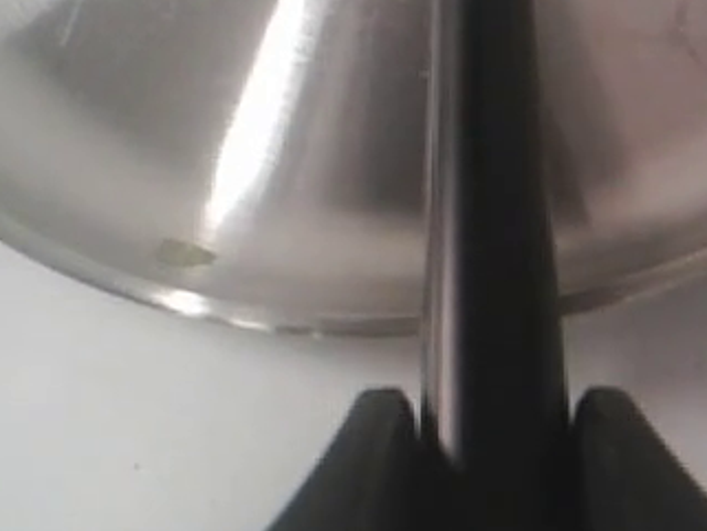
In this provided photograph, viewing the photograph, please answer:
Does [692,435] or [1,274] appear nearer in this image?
[692,435]

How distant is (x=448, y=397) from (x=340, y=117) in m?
0.09

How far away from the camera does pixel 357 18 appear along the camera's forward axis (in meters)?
0.20

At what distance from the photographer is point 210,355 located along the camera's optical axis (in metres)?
0.19

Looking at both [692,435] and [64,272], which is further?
[64,272]

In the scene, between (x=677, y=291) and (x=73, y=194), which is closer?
(x=677, y=291)

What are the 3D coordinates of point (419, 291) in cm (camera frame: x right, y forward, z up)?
(1.1, 18.4, -0.4)

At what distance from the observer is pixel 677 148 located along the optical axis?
0.18m

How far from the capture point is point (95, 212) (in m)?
0.20

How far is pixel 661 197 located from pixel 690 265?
1.3 cm

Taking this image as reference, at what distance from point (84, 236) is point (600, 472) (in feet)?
0.42

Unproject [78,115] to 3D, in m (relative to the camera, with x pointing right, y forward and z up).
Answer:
(-0.051, 0.208, 0.028)

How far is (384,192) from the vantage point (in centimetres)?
18.9

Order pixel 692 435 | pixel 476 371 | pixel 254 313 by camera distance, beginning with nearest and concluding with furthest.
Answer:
pixel 476 371 → pixel 692 435 → pixel 254 313

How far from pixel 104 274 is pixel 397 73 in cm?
6.2

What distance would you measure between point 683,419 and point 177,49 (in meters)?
0.11

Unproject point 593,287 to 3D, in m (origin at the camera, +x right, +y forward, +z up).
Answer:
(0.040, 0.177, -0.004)

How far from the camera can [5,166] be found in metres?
0.21

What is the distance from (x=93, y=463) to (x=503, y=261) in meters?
0.10

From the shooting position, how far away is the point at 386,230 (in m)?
0.19

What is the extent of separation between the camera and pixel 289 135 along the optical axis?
0.643ft

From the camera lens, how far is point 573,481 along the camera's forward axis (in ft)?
0.33

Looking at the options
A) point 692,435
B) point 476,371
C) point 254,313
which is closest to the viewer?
point 476,371
